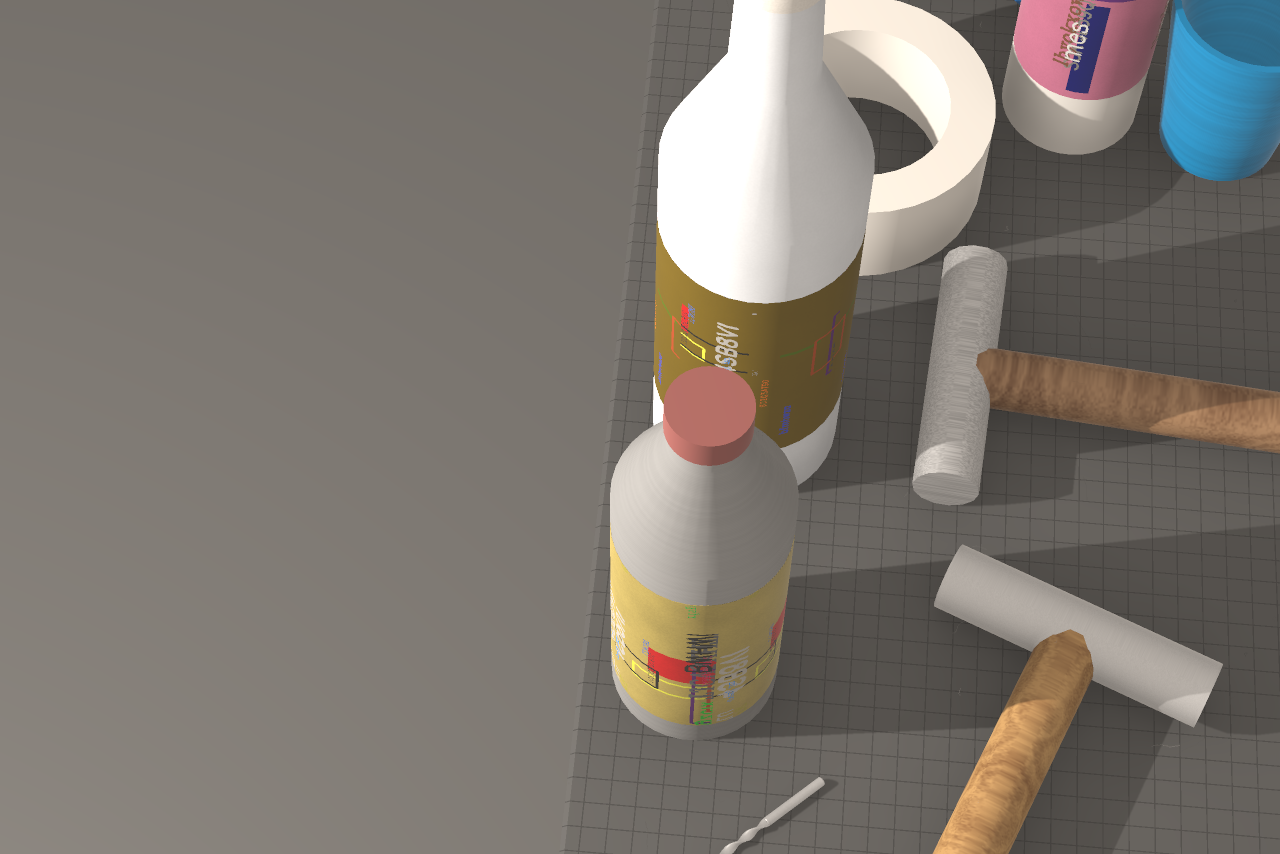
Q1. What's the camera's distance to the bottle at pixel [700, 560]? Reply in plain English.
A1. Estimated at 33.5 inches.

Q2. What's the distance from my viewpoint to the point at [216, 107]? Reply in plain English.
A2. About 82.3 inches from the camera.

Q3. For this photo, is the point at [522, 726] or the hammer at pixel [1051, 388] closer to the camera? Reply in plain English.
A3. Going with the hammer at pixel [1051, 388].

